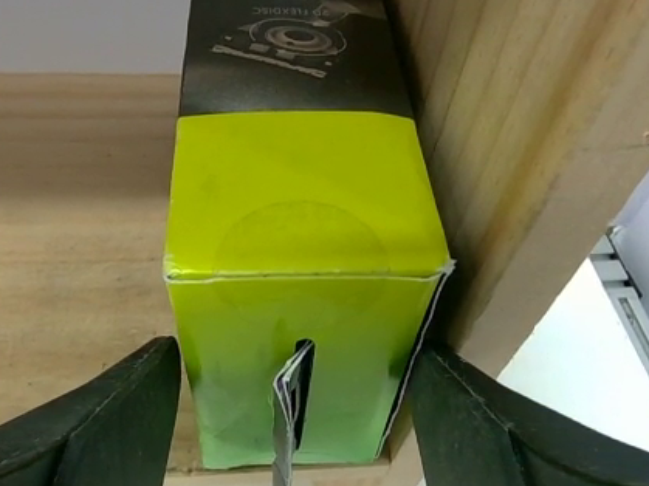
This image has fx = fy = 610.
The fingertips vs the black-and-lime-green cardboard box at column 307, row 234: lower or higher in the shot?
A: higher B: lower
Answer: B
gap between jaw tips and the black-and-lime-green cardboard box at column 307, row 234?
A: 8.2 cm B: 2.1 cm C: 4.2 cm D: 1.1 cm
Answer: C
